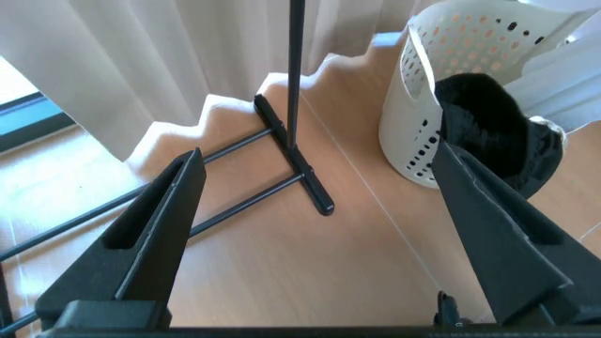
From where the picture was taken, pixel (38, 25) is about 49cm away.
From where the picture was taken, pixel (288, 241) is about 77cm away.
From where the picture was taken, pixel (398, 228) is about 79cm away.
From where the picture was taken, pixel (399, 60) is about 64cm away.
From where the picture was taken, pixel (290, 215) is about 80cm away.
